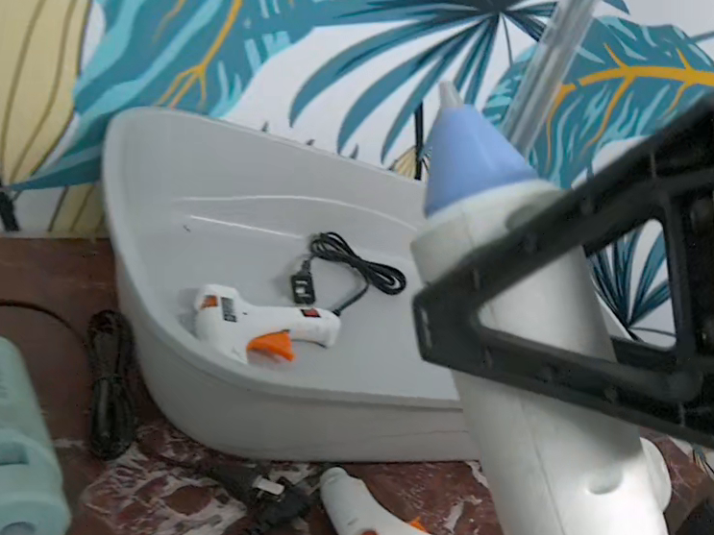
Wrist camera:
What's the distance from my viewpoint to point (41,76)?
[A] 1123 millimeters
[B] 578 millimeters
[B]
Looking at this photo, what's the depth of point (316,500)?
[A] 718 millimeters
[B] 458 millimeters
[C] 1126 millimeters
[B]
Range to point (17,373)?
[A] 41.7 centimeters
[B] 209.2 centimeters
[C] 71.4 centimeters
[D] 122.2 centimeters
[A]
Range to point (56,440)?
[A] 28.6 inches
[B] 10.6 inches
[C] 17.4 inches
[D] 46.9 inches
[C]
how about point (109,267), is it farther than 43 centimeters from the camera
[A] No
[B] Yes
[B]
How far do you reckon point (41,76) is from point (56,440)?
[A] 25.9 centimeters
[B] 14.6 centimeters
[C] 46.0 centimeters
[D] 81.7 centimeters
[A]
